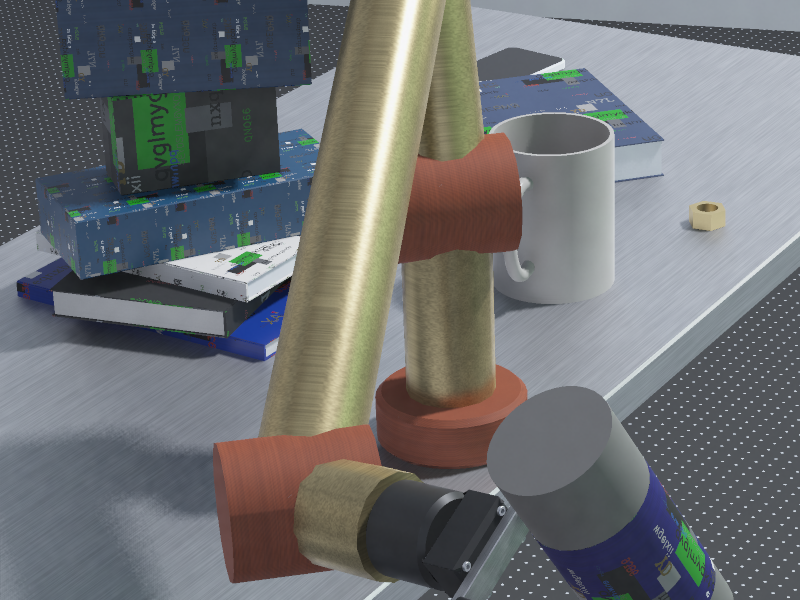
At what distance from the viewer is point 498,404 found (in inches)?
61.83

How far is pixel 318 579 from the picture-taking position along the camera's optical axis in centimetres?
144.9

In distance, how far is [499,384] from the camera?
5.239ft

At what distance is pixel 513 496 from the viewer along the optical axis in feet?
3.479

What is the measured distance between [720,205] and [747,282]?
4.37 inches

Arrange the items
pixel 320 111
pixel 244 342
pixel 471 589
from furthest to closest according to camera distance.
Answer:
1. pixel 320 111
2. pixel 244 342
3. pixel 471 589

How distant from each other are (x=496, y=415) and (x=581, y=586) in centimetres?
46.4

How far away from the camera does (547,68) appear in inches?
88.48

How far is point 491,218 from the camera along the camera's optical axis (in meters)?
1.511

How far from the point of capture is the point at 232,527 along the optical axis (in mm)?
1257

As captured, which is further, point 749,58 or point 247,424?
point 749,58

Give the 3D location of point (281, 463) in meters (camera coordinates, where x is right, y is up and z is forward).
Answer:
(-0.061, -0.084, 1.270)

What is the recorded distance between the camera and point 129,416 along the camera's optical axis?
1.652 metres

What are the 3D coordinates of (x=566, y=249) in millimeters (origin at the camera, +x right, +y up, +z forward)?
(120, 36, 1776)

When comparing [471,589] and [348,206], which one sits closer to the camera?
[471,589]

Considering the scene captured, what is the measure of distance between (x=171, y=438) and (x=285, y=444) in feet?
1.153

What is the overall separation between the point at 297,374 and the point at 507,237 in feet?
0.832
